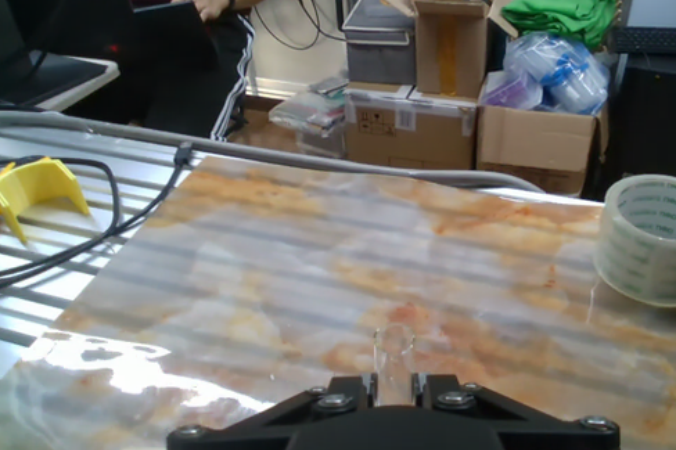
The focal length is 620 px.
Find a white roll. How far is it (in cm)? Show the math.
Pixel: (665, 215)
Opposite edges: (637, 300), (675, 178)
Apparent size = √((675 - 637)² + (300 - 178)²) = 128 px
Actual size ≈ 10.9 cm
Distance = focal length × actual size / apparent size = 620 × 10.9 / 128 = 52.8 cm
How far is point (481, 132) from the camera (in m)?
1.64
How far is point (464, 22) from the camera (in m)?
1.60
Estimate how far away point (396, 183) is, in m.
0.63
